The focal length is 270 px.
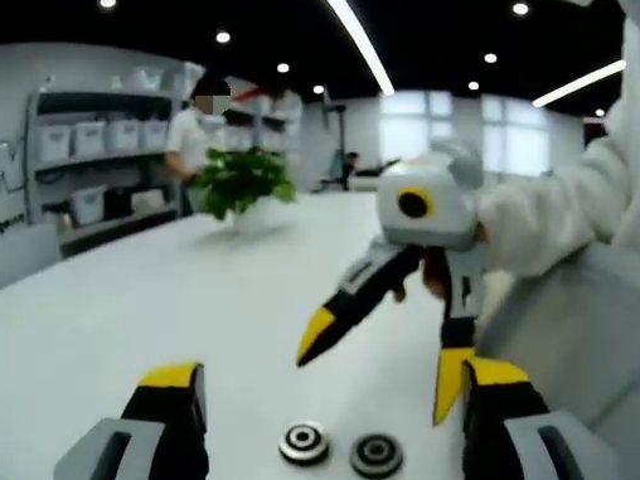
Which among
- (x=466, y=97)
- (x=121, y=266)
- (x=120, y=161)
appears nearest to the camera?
(x=121, y=266)

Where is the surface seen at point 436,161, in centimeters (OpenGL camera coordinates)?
(8.2, 5.5, -17.1)

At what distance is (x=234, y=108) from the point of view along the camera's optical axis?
2924 mm

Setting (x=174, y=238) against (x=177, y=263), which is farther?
(x=174, y=238)

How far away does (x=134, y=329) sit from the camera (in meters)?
0.343

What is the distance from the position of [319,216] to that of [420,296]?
29.89 inches

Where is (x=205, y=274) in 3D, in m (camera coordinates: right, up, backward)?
(-0.262, -0.078, -0.573)

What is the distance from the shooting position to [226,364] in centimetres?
29.2

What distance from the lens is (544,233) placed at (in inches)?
8.01

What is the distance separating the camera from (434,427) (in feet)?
0.623

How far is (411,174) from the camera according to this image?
0.555 ft

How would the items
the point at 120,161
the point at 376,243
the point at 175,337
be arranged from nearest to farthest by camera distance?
the point at 376,243 → the point at 175,337 → the point at 120,161

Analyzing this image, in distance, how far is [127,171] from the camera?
2.213 m

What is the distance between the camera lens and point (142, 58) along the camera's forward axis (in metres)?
1.982

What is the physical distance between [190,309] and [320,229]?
1.879 ft

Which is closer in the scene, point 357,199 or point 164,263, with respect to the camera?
point 164,263

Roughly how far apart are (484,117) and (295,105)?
359.3cm

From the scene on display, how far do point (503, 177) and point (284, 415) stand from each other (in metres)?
5.464

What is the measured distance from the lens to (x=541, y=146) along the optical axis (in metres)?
3.648

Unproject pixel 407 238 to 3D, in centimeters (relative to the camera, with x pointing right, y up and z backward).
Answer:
(6.9, 0.1, -20.4)

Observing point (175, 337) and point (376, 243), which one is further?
point (175, 337)

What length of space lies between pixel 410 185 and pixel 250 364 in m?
0.269

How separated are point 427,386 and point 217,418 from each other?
0.734ft
